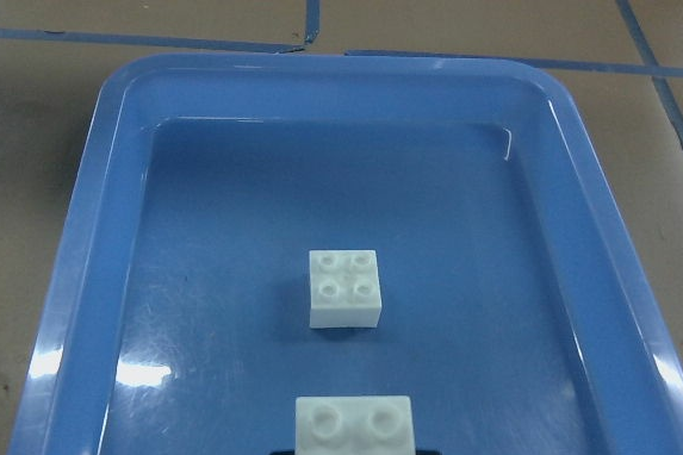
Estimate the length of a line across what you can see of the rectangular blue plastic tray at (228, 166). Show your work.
Real size ~ 26.1 cm
Opposite edges: (44, 313), (657, 311)
Size in pixels = sqrt((657 - 44)**2 + (313 - 311)**2) = 613 px
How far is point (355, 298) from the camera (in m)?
0.25
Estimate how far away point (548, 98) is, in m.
0.31
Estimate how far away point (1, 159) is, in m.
0.32
